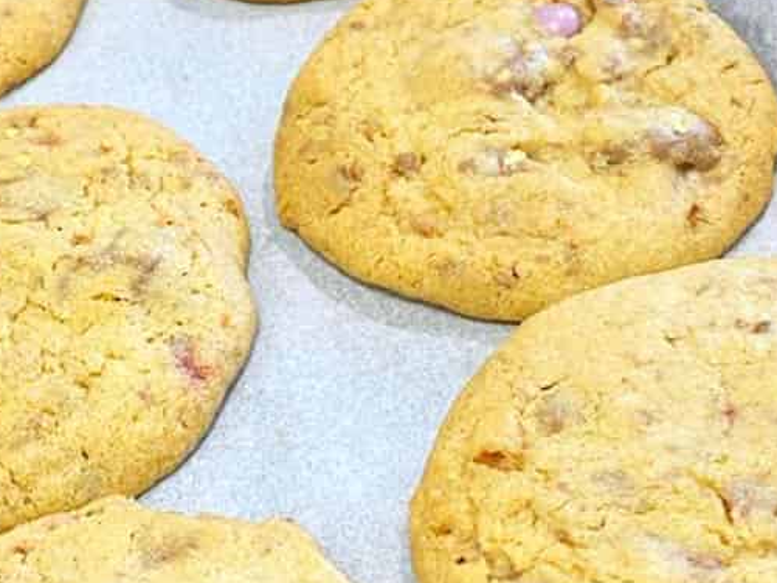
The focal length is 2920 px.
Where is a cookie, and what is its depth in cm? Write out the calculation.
Pixel: (526, 132)
Edge pixels: (273, 158), (776, 106)
Size in pixels = √((776 - 273)² + (158 - 106)²) = 506 px
Actual size ≈ 7.9 cm
Depth = focal length · actual size / size in pixels = 2920 · 7.9 / 506 = 45.6 cm
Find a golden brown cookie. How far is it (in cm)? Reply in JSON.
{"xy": [2, 331], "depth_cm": 45.3}
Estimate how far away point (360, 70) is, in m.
0.474
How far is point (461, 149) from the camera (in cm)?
45.9
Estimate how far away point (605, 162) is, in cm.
45.3
